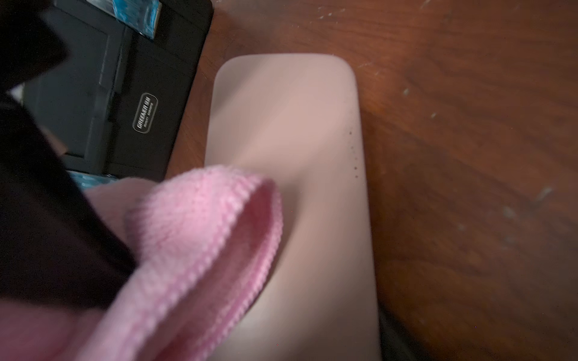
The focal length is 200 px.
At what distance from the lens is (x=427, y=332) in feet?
0.26

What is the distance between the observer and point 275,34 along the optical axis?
0.19m

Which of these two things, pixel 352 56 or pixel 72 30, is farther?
pixel 72 30

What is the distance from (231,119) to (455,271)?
10.9 cm

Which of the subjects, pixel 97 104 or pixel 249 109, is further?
pixel 97 104

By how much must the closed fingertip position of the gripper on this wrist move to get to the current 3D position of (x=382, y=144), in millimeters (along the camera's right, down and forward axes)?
(50, -69, 9)

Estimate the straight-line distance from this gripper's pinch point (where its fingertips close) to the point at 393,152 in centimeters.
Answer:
8.3

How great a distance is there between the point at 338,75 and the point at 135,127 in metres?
0.35

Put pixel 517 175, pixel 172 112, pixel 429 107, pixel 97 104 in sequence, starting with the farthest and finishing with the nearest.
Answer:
pixel 172 112, pixel 97 104, pixel 429 107, pixel 517 175

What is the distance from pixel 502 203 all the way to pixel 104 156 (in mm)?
431

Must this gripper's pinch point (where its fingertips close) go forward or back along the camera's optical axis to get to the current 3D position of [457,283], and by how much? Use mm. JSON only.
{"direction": "back", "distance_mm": 20}

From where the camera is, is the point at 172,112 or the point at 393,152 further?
the point at 172,112

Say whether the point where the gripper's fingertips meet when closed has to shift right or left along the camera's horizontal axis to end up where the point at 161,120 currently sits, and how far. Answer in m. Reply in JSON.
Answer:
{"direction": "left", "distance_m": 0.209}

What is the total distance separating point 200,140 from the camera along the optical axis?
0.29m

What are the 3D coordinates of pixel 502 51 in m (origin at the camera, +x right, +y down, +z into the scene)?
(0.083, -0.047, 0.077)

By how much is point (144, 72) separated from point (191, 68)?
67 mm

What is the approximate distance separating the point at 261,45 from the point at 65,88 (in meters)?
0.27

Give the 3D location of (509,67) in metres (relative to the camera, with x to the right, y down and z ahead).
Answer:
(0.083, -0.040, 0.075)

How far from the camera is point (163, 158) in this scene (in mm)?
370

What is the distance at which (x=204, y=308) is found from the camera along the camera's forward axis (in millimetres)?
62

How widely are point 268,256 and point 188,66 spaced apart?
0.36 m

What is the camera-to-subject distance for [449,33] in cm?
9.1

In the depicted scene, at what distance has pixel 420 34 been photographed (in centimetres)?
9.9

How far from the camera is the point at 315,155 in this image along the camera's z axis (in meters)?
0.08

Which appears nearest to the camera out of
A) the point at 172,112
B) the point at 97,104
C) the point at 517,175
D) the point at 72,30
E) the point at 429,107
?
the point at 517,175

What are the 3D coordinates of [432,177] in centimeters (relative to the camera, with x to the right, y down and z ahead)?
(6.3, -0.2, 8.7)

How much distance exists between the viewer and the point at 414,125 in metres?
0.10
